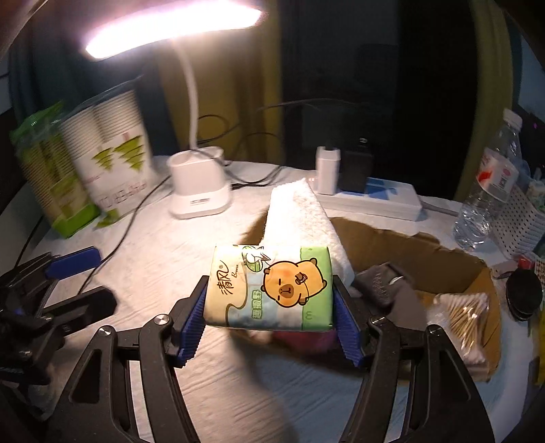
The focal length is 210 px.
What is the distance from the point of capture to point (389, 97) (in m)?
0.504

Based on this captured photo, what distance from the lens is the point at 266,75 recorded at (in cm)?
36.9

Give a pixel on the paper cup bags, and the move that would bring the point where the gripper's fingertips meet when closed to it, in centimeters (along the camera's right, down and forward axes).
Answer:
[102,159], offset (-26.3, -13.4, 11.0)

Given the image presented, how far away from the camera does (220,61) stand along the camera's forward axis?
0.333 m

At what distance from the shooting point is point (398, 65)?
42.0 centimetres

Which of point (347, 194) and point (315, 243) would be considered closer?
point (315, 243)

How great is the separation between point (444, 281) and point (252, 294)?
209mm

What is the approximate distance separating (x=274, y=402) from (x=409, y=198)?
323 millimetres

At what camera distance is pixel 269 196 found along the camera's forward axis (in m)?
0.336

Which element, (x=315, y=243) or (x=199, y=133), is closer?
(x=315, y=243)

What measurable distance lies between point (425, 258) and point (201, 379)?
24.0 centimetres

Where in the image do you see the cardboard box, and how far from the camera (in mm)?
(408,245), 164 mm

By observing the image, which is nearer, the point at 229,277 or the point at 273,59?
the point at 229,277

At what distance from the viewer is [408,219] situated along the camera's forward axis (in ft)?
0.894

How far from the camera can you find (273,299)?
0.304 feet

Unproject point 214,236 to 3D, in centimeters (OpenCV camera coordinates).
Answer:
(-7.4, 1.8, 27.7)

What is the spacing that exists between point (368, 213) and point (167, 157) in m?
0.462

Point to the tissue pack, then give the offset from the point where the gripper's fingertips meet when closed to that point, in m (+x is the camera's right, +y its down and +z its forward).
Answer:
[268,290], offset (-0.001, -0.005, -0.034)

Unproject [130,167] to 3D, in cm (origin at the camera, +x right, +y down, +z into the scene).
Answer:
(-22.3, -8.8, 27.7)

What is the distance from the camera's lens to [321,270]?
9.9 centimetres
